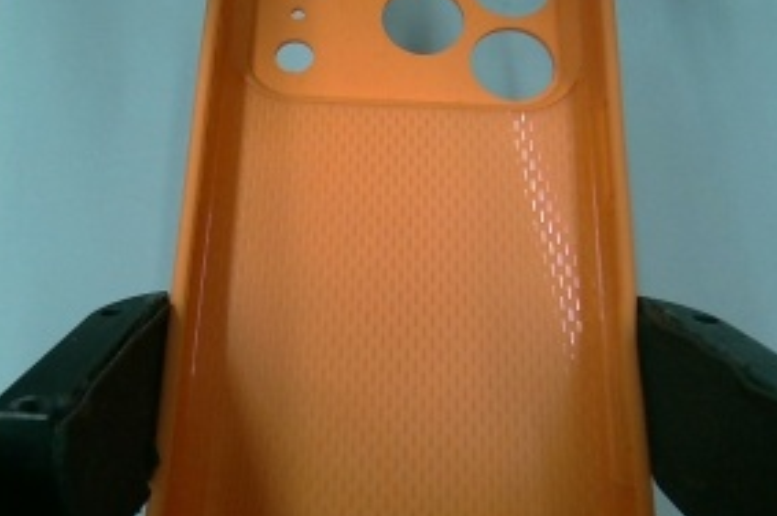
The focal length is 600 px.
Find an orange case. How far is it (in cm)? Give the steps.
Position in the image: (404, 467)
Edges: (174, 282), (632, 282)
Size in the image = 632 - 174 = 458 px
Physical size ~ 6.5 cm
Distance from the camera = focal length * physical size / size in the image = 600 * 6.5 / 458 = 8.5 cm
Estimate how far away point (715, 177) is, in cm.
17.2
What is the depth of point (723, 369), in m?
0.066
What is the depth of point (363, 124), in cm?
9.7
